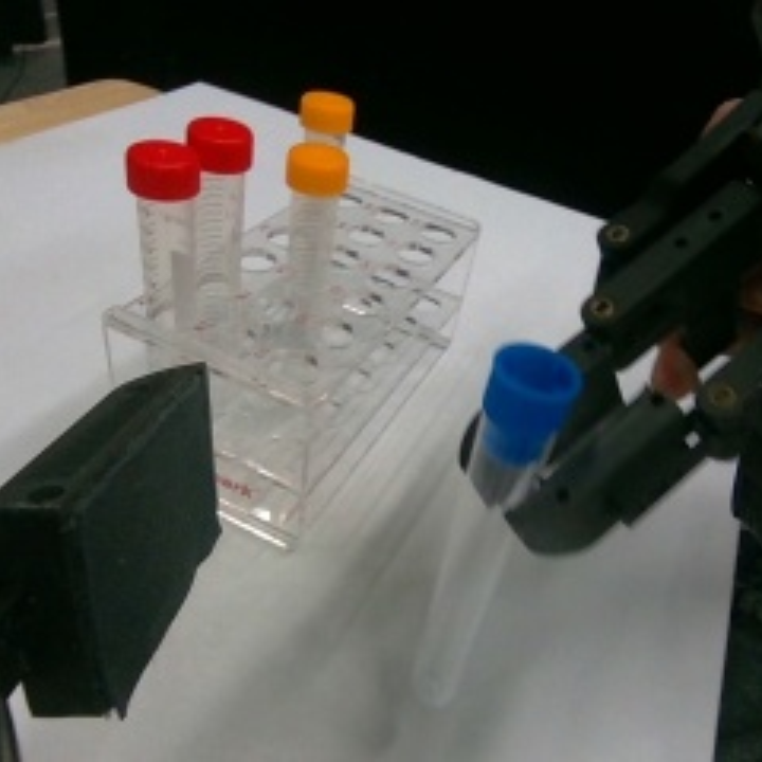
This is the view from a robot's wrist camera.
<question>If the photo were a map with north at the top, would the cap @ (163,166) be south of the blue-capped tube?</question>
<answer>no</answer>
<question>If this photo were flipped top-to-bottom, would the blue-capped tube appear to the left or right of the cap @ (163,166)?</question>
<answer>right</answer>
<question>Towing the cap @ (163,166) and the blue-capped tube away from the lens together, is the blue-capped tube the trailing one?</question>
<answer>yes</answer>
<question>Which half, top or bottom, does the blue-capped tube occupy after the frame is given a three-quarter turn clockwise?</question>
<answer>top</answer>
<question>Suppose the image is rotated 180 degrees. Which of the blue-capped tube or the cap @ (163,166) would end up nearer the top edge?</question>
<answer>the blue-capped tube</answer>
